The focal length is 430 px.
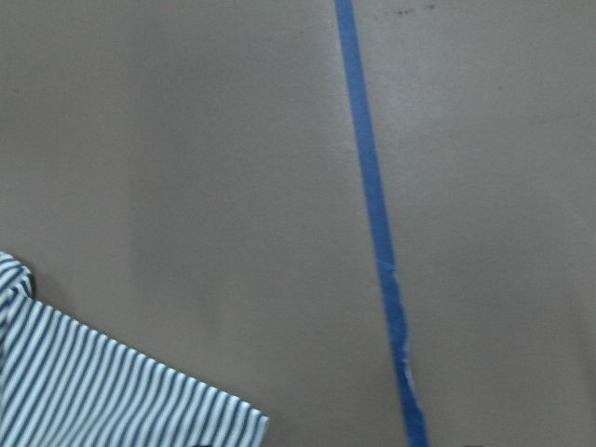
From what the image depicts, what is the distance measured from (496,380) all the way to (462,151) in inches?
4.66

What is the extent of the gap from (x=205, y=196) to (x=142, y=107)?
0.07 meters

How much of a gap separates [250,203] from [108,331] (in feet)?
0.35

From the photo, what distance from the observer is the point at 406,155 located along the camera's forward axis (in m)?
0.24

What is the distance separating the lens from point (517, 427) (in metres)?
0.20

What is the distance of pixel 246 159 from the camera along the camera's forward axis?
0.25 meters

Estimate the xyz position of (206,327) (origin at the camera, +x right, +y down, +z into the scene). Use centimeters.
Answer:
(-5.1, 5.7, 23.5)

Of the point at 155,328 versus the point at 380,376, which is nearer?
the point at 380,376

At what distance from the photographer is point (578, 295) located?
0.21m

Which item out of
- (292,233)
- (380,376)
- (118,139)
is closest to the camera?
(380,376)

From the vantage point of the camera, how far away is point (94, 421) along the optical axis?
232 mm

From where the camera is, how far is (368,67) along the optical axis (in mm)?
250

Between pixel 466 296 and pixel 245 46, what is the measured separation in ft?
0.63

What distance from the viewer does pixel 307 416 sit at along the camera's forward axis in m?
0.22

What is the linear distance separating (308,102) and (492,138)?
0.10m

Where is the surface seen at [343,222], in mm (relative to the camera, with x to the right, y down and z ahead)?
(24, 0, 235)

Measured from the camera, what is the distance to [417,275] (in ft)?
0.74

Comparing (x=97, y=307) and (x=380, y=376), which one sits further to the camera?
(x=97, y=307)

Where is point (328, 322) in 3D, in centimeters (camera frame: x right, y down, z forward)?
(1.5, 5.3, 22.6)

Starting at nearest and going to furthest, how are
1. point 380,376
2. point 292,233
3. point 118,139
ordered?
point 380,376 → point 292,233 → point 118,139

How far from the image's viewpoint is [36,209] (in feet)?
0.86

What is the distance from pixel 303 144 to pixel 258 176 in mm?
31

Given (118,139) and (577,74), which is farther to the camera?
(118,139)
